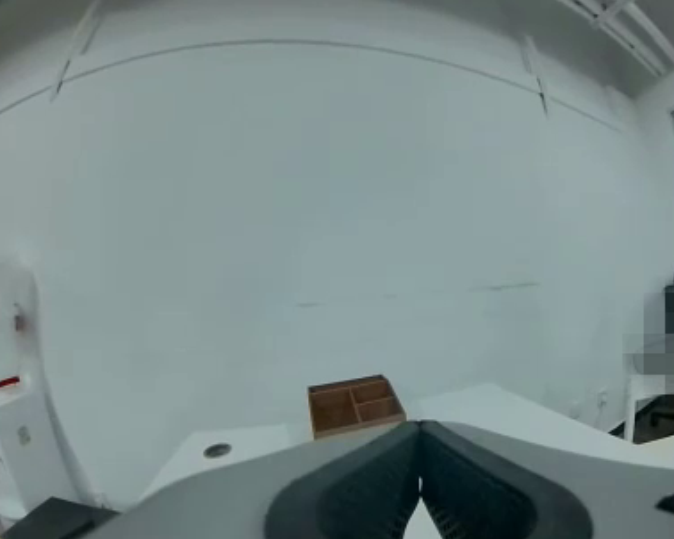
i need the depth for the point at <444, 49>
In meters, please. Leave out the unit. 1.095
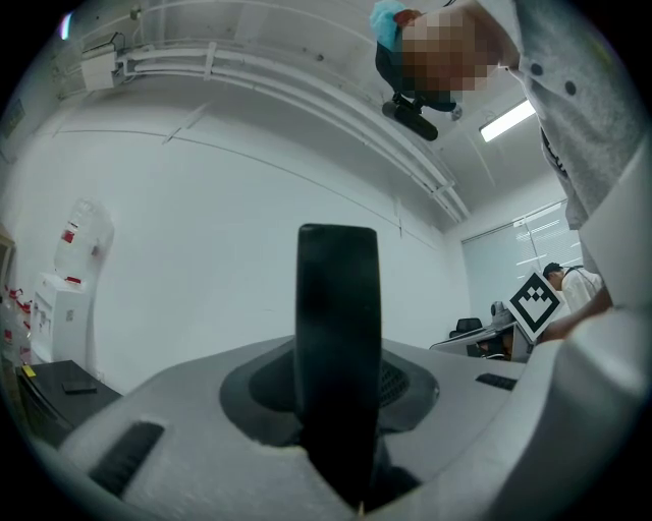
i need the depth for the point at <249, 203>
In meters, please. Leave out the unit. 0.955
